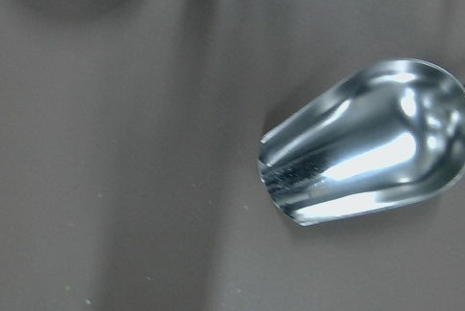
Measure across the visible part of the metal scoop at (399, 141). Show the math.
Actual size ~ 9.8 cm
Edge pixels: (383, 62), (412, 202)
Size in pixels = sqrt((412 - 383)**2 + (202 - 62)**2) = 143 px
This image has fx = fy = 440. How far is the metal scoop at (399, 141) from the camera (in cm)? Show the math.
Distance from the camera = focal length * actual size / size in pixels = 440 * 9.8 / 143 = 30.2 cm
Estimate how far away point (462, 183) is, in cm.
32.8
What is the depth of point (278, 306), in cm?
33.4
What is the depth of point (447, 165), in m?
0.297
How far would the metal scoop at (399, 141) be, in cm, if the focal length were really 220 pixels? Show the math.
Distance from the camera = focal length * actual size / size in pixels = 220 * 9.8 / 143 = 15.1 cm
